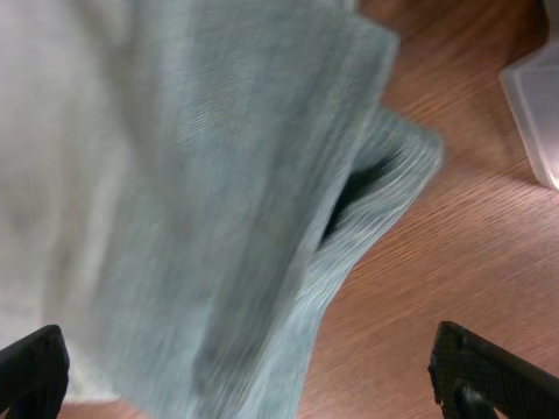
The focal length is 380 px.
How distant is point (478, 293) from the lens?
0.20 m

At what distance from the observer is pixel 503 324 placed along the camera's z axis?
20.4cm

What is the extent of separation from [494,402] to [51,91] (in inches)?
5.66

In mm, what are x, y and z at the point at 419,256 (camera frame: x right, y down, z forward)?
(67, 23, 187)

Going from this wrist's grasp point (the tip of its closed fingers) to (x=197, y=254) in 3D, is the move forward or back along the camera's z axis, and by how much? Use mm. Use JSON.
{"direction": "forward", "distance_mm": 35}

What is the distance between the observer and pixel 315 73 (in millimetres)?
98

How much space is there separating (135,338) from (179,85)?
0.10 metres

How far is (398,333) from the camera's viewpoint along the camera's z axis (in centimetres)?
20.1

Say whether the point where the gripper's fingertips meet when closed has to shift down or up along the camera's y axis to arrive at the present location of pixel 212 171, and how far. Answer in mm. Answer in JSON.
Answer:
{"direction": "up", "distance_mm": 46}

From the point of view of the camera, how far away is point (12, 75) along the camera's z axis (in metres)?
0.11

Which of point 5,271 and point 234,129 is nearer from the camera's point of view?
point 234,129

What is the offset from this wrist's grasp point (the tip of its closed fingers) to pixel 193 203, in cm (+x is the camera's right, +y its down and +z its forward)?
(-2.0, -3.6, 2.6)

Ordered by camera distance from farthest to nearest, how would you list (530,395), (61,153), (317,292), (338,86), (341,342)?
(341,342) → (317,292) → (61,153) → (338,86) → (530,395)

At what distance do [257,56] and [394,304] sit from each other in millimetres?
145

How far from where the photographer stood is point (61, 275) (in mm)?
144

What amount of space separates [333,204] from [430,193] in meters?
0.09

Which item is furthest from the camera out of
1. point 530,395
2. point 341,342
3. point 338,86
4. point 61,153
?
point 341,342

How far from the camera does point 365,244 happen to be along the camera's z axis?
0.13 meters

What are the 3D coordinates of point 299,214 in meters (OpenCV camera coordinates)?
(0.006, 0.002, 0.112)

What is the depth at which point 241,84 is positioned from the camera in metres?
0.10

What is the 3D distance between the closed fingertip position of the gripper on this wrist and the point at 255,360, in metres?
0.05

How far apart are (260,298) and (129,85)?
8.0 centimetres

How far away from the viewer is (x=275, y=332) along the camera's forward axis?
0.435 ft

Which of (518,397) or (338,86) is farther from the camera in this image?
(338,86)

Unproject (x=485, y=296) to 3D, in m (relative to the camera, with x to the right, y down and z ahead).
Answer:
(0.103, 0.044, 0.197)

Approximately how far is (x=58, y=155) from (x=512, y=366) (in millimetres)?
141
